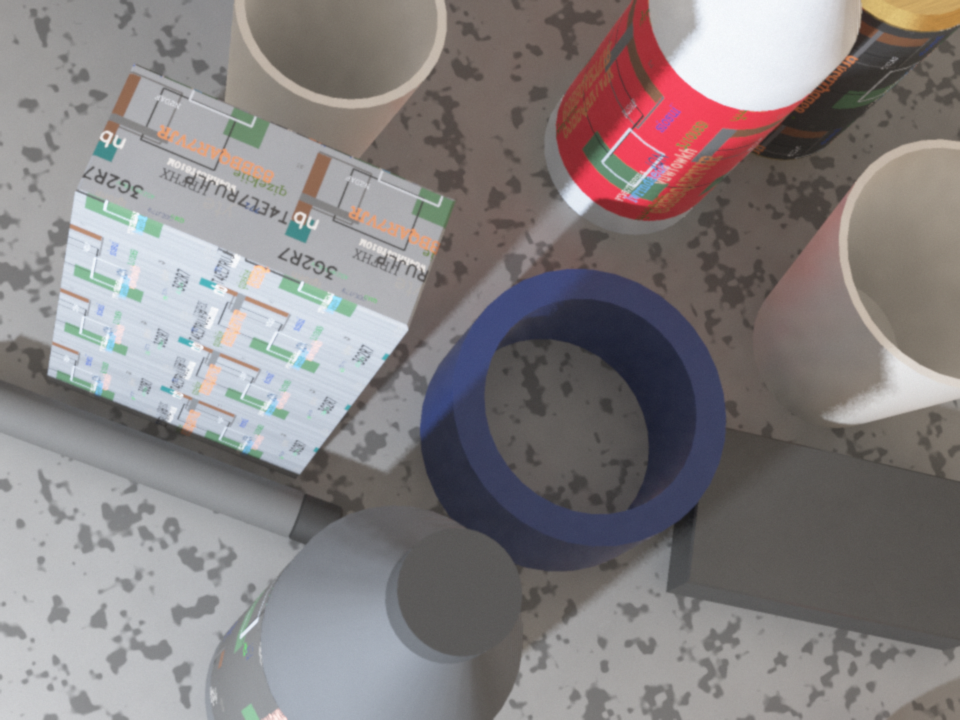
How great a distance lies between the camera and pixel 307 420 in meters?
0.572

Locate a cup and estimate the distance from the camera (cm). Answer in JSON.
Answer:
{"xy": [332, 63], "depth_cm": 65.3}

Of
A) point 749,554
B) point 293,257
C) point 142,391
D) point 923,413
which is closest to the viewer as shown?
point 293,257

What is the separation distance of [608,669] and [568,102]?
20.7 cm

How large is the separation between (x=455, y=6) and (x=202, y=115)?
25.0 centimetres

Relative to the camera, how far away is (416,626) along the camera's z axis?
420mm

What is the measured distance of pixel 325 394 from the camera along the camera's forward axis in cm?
54.4

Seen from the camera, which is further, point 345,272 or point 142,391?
point 142,391

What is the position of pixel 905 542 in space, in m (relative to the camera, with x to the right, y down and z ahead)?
(0.155, 0.067, 0.668)

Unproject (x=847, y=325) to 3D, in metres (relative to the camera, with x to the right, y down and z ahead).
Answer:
(0.122, -0.011, 0.609)

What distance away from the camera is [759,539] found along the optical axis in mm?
653

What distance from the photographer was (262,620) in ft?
1.625

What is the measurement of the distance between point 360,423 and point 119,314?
0.134 meters

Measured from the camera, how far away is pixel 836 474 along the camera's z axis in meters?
0.669

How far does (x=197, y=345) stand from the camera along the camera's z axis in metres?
0.540

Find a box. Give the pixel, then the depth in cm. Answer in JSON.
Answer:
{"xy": [235, 274], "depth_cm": 47.9}

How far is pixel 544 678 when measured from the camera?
0.641 meters

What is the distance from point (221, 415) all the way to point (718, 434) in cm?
17.0

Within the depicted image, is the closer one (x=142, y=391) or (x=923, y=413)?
(x=142, y=391)
